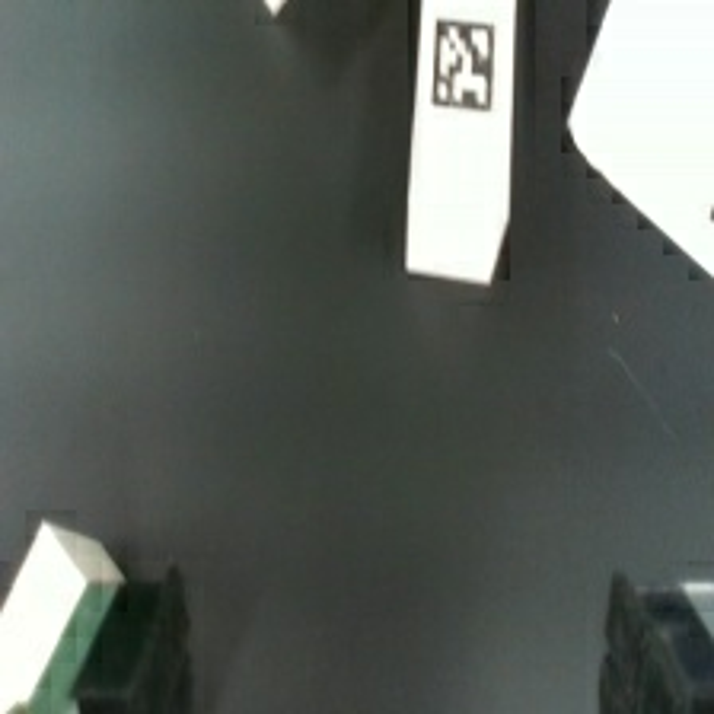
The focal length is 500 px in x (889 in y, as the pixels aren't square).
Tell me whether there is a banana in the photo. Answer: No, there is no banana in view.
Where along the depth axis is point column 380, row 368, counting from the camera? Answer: The camera is 179mm from point column 380, row 368.
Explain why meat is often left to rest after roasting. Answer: Resting helps the meat hold on to its juices, so it stays moist when sliced.
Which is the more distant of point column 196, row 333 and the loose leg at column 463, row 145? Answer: It's point column 196, row 333.
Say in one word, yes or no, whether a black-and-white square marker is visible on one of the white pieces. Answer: Yes
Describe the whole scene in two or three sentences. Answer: A dark, mostly empty surface fills the view, with several white pieces around its edges. A long white bar with a square black-and-white marker extends in from the top, and part of a larger white shape shows at the upper right. Dark gripper fingers appear at the bottom, with a white and green object near the left one.
